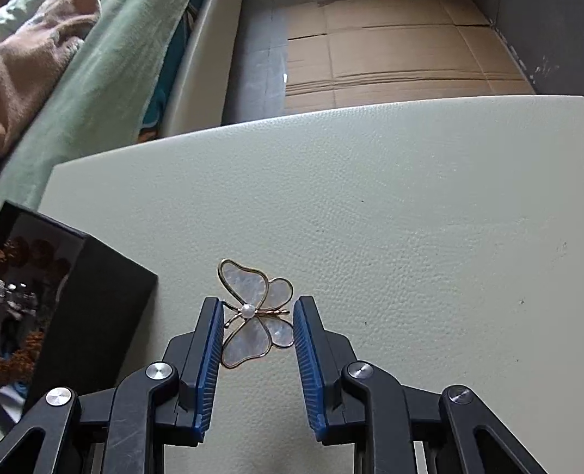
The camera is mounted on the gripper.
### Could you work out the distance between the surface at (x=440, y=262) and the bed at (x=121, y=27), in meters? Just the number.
0.500

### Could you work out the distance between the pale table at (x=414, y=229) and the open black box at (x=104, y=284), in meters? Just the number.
0.157

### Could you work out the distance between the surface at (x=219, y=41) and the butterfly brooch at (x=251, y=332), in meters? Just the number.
0.798

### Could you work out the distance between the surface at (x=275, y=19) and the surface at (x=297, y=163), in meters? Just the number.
1.081

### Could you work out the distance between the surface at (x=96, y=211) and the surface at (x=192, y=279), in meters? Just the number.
0.105

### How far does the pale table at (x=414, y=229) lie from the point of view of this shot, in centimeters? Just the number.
15.9

